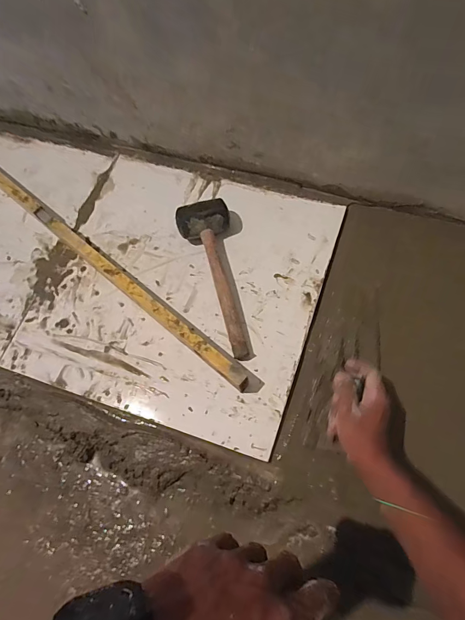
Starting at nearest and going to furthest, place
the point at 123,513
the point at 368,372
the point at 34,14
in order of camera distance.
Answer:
the point at 368,372, the point at 123,513, the point at 34,14

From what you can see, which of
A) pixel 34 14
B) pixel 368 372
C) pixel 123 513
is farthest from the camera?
pixel 34 14

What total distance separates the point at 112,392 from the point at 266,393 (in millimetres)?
256

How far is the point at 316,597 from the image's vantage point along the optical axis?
21.1 centimetres

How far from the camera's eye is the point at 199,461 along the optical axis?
53.7 centimetres

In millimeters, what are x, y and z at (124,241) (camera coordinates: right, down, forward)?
(-208, -129, 706)

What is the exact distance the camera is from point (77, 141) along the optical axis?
2.736 feet

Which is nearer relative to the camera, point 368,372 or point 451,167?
point 368,372

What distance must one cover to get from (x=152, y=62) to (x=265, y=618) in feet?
2.320

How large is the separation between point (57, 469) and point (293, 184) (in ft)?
2.210

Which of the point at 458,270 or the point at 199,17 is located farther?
the point at 458,270

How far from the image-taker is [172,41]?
1.788 feet

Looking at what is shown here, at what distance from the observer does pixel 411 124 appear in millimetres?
533

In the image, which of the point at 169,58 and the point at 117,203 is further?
the point at 117,203

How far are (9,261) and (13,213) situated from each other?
11.0 centimetres

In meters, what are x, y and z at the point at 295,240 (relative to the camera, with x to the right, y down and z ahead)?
(0.120, -0.128, 0.669)

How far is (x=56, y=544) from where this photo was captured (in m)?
0.537

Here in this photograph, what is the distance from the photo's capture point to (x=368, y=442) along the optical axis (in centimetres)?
42.7

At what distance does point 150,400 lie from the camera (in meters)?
0.575

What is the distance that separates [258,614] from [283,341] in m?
0.431

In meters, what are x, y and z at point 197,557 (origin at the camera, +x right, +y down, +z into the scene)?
(-0.023, 0.160, 0.216)

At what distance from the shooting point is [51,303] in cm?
66.8

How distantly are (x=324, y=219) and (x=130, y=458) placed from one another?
0.547 m
